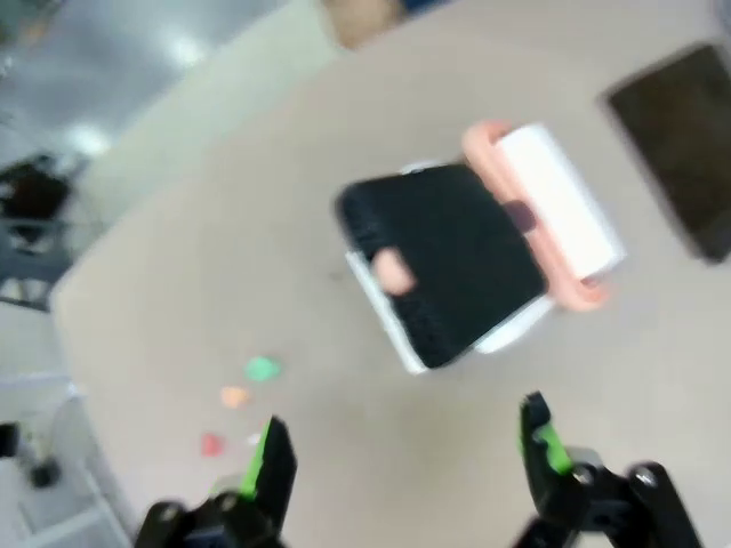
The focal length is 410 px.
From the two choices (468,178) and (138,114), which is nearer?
(468,178)

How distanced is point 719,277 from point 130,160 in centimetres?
209.1

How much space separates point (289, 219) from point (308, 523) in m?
0.25

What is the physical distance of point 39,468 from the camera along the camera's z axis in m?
1.37

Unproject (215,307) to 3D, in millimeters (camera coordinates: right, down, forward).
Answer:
(-127, 23, 334)

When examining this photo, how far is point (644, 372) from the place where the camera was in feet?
0.85

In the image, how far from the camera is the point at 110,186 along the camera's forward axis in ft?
5.61

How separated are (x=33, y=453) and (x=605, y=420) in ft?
7.24

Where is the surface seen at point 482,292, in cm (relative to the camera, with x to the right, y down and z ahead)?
(4.9, 0.5, 16.8)

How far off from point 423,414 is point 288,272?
0.15 metres

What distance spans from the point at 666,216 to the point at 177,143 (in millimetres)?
1827

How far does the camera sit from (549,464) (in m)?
0.09

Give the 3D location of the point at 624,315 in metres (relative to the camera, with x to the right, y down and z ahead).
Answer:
(0.193, 0.026, 0.268)

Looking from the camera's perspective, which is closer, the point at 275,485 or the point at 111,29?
the point at 275,485

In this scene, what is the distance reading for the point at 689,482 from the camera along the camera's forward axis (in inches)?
9.48

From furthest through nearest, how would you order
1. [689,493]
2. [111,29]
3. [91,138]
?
[91,138] → [111,29] → [689,493]

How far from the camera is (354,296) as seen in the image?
0.31 m

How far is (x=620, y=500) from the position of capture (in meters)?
0.07

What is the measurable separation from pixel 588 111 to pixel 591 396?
0.22 m

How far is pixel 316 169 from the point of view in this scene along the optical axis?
1.073 ft

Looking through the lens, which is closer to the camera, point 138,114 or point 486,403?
point 486,403

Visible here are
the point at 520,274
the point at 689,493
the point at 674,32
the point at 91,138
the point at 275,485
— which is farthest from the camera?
the point at 91,138

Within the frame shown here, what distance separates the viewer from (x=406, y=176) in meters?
0.18
